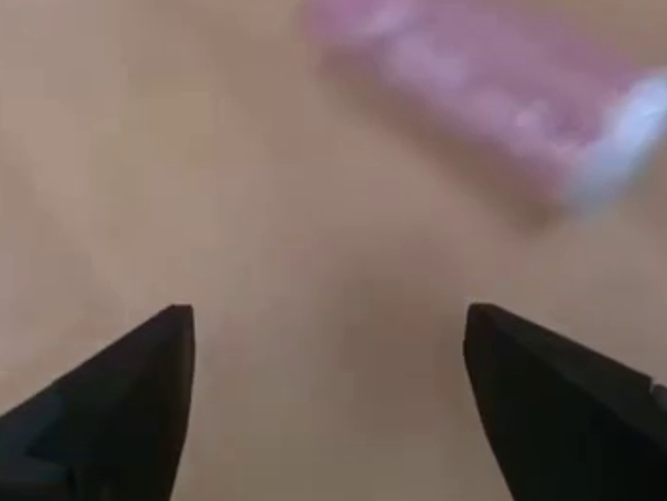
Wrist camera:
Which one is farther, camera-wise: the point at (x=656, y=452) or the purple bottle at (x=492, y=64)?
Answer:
the purple bottle at (x=492, y=64)
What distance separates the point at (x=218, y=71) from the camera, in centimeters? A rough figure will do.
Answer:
13 cm
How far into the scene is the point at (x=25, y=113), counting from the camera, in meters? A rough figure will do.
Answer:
0.13 m
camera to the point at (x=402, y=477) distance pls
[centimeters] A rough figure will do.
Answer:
12 cm
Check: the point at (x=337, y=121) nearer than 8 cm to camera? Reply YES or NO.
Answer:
NO
